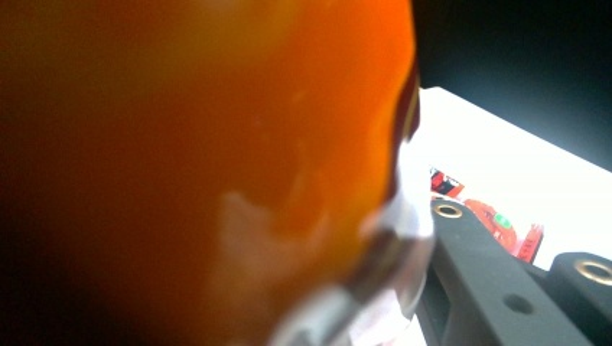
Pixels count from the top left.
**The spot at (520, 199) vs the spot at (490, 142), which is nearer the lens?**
The spot at (520, 199) is closer.

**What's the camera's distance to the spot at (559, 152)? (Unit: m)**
It's 0.507 metres away.

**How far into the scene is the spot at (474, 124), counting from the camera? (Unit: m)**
Somewhere near 0.529 metres.

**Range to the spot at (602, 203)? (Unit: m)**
I'd say 0.406 metres.

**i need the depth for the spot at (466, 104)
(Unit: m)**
0.594 metres.

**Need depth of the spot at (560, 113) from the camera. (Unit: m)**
Depth: 0.569 metres.

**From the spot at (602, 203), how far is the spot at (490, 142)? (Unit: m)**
It's about 0.156 metres.

